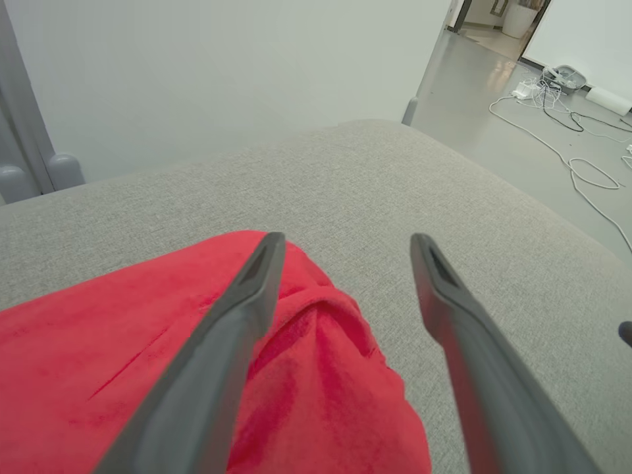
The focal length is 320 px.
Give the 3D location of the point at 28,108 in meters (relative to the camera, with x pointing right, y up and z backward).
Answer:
(-0.399, 0.179, -0.446)

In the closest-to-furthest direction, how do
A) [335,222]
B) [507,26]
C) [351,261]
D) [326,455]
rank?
[326,455], [351,261], [335,222], [507,26]

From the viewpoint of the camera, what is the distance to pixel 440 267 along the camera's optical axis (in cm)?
8.6

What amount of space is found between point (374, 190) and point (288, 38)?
0.447 metres

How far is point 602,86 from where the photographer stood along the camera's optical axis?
2386mm

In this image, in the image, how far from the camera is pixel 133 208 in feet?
0.921

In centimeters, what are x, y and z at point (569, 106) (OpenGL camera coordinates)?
(201.6, 104.0, -232.3)

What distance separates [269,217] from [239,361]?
22.9 centimetres

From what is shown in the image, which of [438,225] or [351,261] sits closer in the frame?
[351,261]

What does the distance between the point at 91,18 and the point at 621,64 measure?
3.400m

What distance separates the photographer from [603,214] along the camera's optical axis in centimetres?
134.1

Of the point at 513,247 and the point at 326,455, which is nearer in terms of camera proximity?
the point at 326,455

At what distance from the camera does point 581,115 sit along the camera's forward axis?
222.1 cm

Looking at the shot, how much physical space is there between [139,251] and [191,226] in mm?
44

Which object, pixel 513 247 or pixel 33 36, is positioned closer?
pixel 513 247

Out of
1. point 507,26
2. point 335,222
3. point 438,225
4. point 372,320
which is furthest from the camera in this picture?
point 507,26

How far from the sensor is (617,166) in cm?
173.0

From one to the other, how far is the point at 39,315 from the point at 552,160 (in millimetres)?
2090

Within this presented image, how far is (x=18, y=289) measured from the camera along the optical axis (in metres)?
0.208

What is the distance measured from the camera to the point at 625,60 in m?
2.172

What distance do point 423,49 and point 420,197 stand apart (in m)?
0.752

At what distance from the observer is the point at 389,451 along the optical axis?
0.131 metres

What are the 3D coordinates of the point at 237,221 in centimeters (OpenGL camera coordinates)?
(-6.8, 1.4, -28.6)
